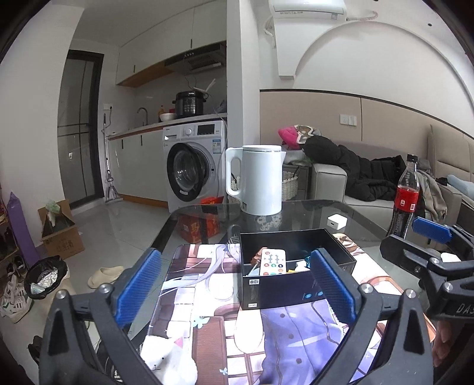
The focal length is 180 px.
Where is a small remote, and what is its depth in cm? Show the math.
Position in the image: (272, 264)
Endpoints: (260, 262), (286, 262)
Apparent span = 286 - 260 = 26 px
Real span ~ 4.2 cm
Distance from the camera = focal length * real span / apparent span = 180 * 4.2 / 26 = 29.1 cm
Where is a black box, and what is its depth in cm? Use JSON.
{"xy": [259, 292], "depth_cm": 22.5}
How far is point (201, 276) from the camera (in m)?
0.314
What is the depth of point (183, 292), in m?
0.272
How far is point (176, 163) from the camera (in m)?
1.504
